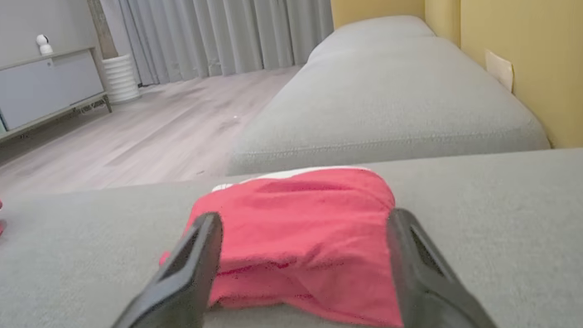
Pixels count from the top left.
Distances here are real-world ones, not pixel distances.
The estimated distance from the point at (464, 191) to the point at (329, 283) is 19.7 cm.
Of the point at (390, 28) and the point at (296, 296), the more remote from the camera is the point at (390, 28).
Comparing how far the point at (72, 134) and the point at (329, 283) are from the camera, the farther is the point at (72, 134).
Out of the point at (277, 9) and the point at (464, 191), the one further from the camera is the point at (277, 9).
The vector from the point at (127, 249) to the point at (390, 28) has a length of 189.3 cm.
The point at (127, 249) has a depth from the camera of 37.5 cm.
In the real scene, the point at (72, 134) and the point at (296, 296) are separated by 286.4 cm, point to point.
